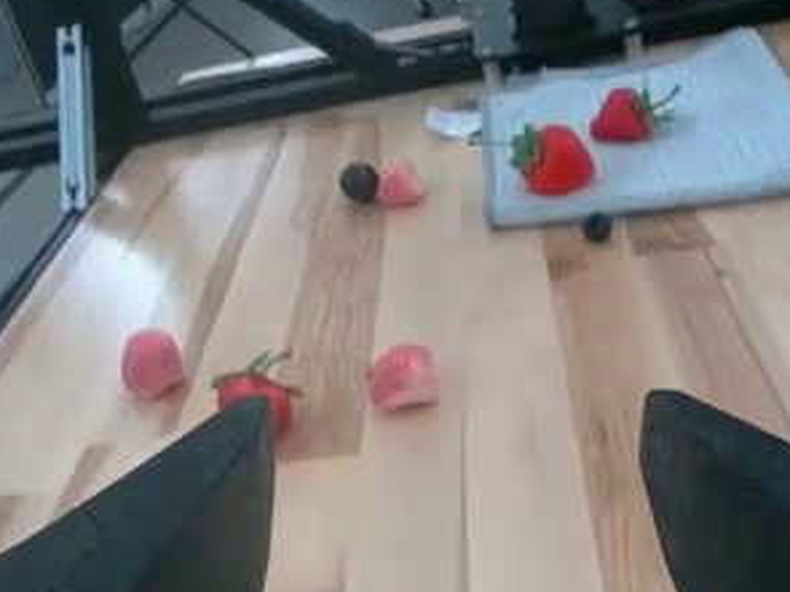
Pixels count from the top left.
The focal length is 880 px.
### Tell me how far into the scene the small red strawberry located at x=550, y=154 sits, measured from the camera. Use millimeters. Leave out the unit.
471

### Can I get the width of the small red strawberry located at x=550, y=154? Use millimeters. Leave out the unit.
43

### I want to know how far the small red strawberry located at x=550, y=154 is from the dark berry located at x=360, y=178. Use millimeters. Leave out the unit.
124

